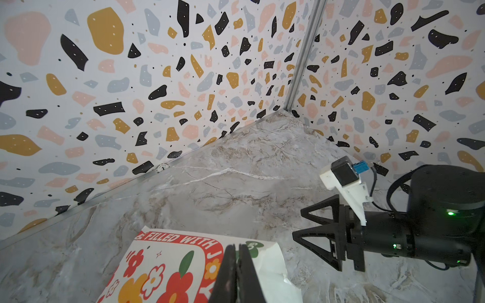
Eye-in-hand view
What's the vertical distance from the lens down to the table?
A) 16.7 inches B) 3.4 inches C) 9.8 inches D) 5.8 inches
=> A
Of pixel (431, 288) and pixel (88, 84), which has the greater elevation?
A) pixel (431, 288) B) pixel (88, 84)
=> B
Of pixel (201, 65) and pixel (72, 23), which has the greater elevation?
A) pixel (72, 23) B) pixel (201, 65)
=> A
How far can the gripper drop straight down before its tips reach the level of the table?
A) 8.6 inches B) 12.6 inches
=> B
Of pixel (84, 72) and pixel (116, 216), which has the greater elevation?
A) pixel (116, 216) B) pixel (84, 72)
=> B
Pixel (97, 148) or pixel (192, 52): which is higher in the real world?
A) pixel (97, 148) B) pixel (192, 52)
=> B
